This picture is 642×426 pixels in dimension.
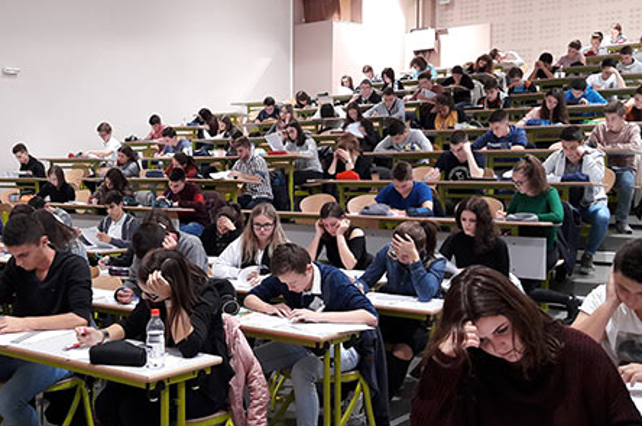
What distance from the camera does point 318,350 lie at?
10.8ft

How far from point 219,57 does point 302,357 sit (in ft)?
43.7

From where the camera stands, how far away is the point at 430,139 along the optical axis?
31.2ft

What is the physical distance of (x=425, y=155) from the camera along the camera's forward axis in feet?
26.2

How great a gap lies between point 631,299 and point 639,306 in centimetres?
6

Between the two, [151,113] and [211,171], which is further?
[151,113]

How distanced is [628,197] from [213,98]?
35.2 feet

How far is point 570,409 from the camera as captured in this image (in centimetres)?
192

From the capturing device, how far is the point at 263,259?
4.86m

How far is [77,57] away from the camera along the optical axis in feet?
44.2

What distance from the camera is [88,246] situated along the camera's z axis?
21.4ft

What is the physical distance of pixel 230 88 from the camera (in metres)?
16.5

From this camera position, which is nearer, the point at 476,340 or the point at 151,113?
the point at 476,340

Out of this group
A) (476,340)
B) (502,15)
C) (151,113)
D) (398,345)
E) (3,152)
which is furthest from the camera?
(502,15)

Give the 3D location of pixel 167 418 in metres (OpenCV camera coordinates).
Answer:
(-0.59, 0.79, 2.81)

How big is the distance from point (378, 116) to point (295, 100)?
568 centimetres

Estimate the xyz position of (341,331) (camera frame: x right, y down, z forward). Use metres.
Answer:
(0.10, 0.54, 3.36)

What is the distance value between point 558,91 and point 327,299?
6.11 metres

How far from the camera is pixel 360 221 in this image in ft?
21.2

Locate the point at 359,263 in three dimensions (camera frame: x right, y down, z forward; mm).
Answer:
(269, 356, 5204)

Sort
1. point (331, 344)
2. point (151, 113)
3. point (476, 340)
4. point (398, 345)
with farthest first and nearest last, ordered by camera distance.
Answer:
point (151, 113), point (398, 345), point (331, 344), point (476, 340)

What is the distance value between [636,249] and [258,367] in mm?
1609

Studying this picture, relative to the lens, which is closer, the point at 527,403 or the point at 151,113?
the point at 527,403
